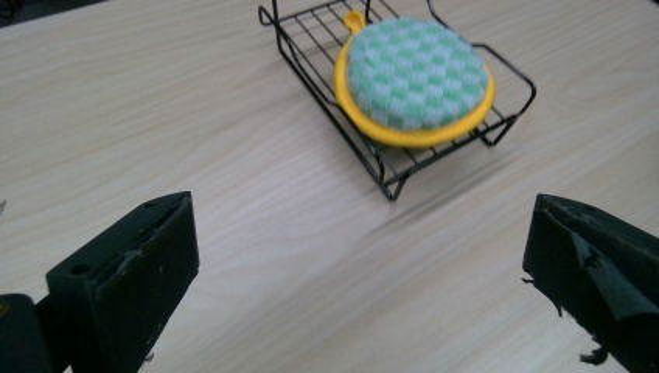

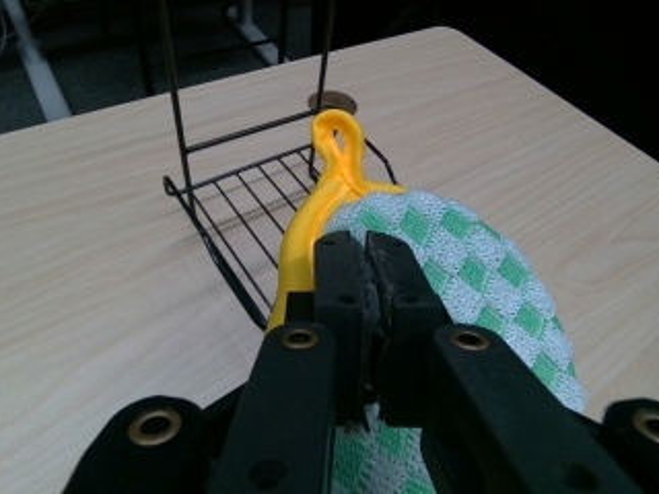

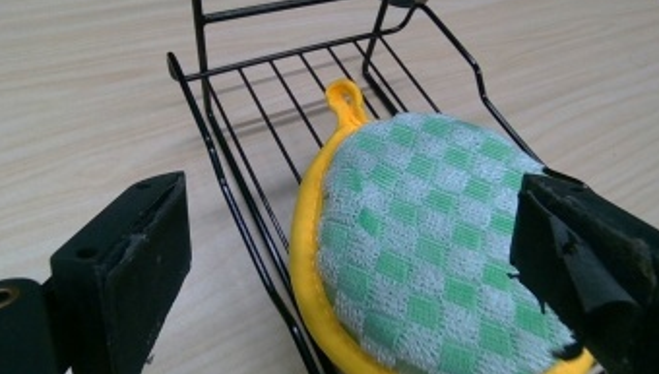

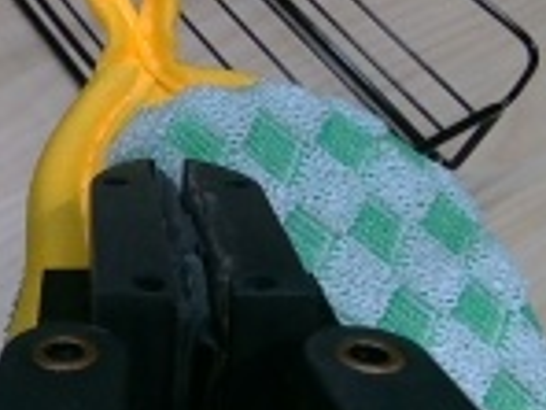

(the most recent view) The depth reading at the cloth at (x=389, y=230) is 142 mm.
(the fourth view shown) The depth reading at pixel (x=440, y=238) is 146 mm.
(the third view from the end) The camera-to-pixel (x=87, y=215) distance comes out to 321 mm.
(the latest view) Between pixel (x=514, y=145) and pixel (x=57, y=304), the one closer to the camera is pixel (x=57, y=304).
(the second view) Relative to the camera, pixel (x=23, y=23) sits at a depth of 1428 mm.
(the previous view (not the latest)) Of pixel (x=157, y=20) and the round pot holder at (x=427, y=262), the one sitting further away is pixel (x=157, y=20).
